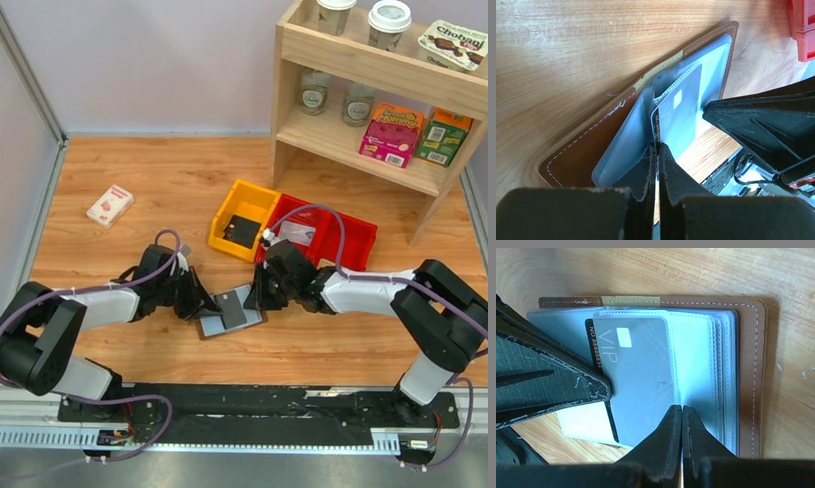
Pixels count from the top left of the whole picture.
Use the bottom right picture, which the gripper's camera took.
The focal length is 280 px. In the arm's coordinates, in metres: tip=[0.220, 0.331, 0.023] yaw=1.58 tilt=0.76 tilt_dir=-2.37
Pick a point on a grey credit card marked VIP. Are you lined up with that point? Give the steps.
Grey credit card marked VIP: at (638, 369)
Where the gripper would land if it went straight down: (689, 403)
Gap right in the image ~ -0.024 m
Gap up in the image ~ 0.020 m
Image right, in the arm's axes = (cos(yaw), sin(yaw)) = (cos(1.58), sin(1.58)) = (-0.009, 1.000)
Image up, in the arm's axes = (-sin(yaw), cos(yaw)) = (-1.000, -0.009)
Move = gap right * image right + gap up * image up = -0.024 * (-0.009, 1.000) + 0.020 * (-1.000, -0.009) = (-0.020, -0.024) m
New position = tip + move = (0.220, 0.331) + (-0.020, -0.024) = (0.200, 0.307) m
Distance to move = sqrt((-0.020)**2 + (-0.024)**2) = 0.031 m
Lined up (within 0.02 m)? 0.031 >= 0.02, so no
